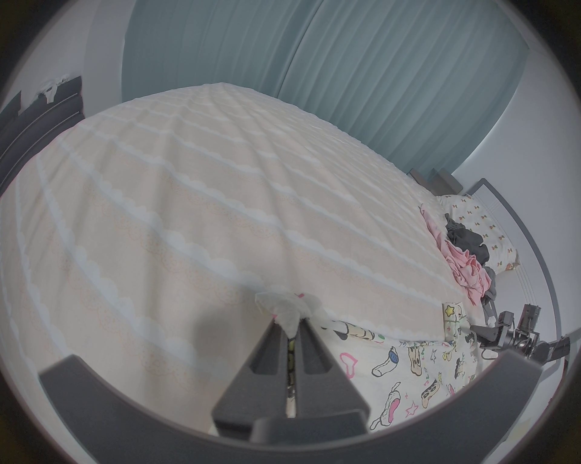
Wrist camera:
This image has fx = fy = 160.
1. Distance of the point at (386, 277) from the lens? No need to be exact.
8 in.
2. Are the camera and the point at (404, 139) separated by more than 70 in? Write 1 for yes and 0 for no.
0
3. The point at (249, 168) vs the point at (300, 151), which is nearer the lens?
The point at (249, 168).
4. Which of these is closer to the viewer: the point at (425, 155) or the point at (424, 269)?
The point at (424, 269).
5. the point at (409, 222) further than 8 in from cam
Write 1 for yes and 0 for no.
1
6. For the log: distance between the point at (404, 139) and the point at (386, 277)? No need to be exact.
52 in.
